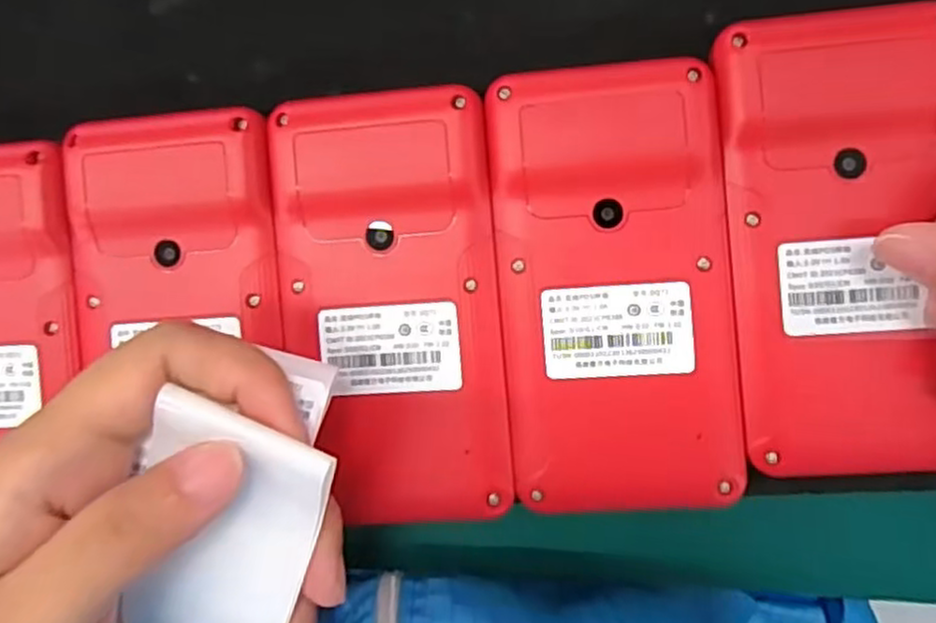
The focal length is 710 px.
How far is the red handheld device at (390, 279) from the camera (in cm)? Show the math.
Endpoints: (371, 95), (409, 523)
True size ≈ 12.0 cm
Size in the image = sqrt((409 - 371)^2 + (523 - 95)^2) = 430 px
Distance = focal length * true size / size in the image = 710 * 12.0 / 430 = 19.8 cm
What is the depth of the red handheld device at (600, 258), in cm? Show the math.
Endpoints: (597, 68), (635, 511)
True size ≈ 12.0 cm
Size in the image = sqrt((635 - 597)^2 + (511 - 68)^2) = 445 px
Distance = focal length * true size / size in the image = 710 * 12.0 / 445 = 19.1 cm
